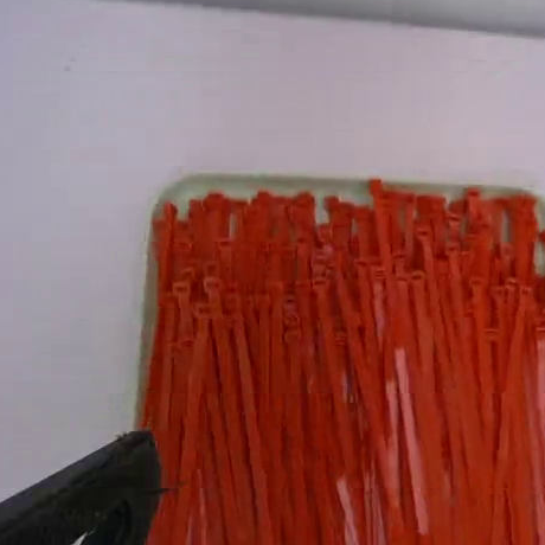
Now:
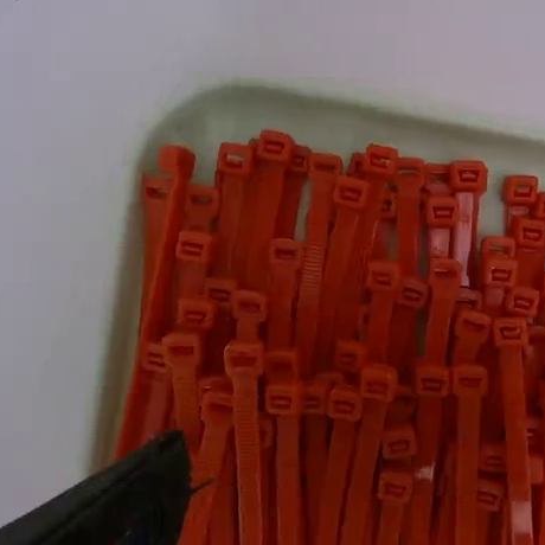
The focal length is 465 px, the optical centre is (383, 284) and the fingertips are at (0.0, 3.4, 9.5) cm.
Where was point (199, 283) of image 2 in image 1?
[185, 261]
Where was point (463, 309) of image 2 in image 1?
[313, 256]
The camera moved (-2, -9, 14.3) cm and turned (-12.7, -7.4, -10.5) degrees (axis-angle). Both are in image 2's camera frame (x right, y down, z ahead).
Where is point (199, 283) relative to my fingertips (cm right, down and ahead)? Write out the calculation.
Same point in image 1: (185, 261)
Lens distortion: small
Corrected for the turn = (185, 261) rotated by (12.7, 7.4, 10.5) degrees = (262, 128)
Disparity in y = 128 − 283 = -155 px
Pixels from centre = 128 − 284 = -156 px
Depth = (focal length × move down − pixels from centre × move ahead) ÷ disparity = (465 × (-9) − (-156) × 14.3) ÷ (-155) = (-4185 − (-2230.8)) ÷ (-155) = -1954.2 ÷ (-155) = 12.6 cm
Right of the camera = (x − centre x) × depth ÷ focal length = (199 − 383) × 12.6 ÷ 465 = -5.0 cm
Down from the camera = (y − centre y) × depth ÷ focal length = (283 − 284) × 12.6 ÷ 465 = 0.0 cm
Offset = (right, down, depth) − fingertips = (-5.0, 0.0, 12.6) − (0.0, 3.4, 9.5) = (-5.0, -3.4, 3.1) cm
Between the fingers? no
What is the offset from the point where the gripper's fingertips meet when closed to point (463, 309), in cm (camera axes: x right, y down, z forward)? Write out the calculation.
Same point in image 1: (313, 256)
Lens distortion: small
Corrected for the turn = (313, 256) rotated by (12.7, 7.4, 10.5) degrees = (388, 143)
Disparity in y = 143 − 309 = -166 px
Pixels from centre = 143 − 284 = -141 px
Depth = (focal length × move down − pixels from centre × move ahead) ÷ disparity = (465 × (-9) − (-141) × 14.3) ÷ (-166) = (-4185 − (-2016.3)) ÷ (-166) = -2168.7 ÷ (-166) = 13.1 cm
Right of the camera = (x − centre x) × depth ÷ focal length = (463 − 383) × 13.1 ÷ 465 = 2.3 cm
Down from the camera = (y − centre y) × depth ÷ focal length = (309 − 284) × 13.1 ÷ 465 = 0.7 cm
Offset = (right, down, depth) − fingertips = (2.3, 0.7, 13.1) − (0.0, 3.4, 9.5) = (2.3, -2.7, 3.6) cm
Between the fingers? no
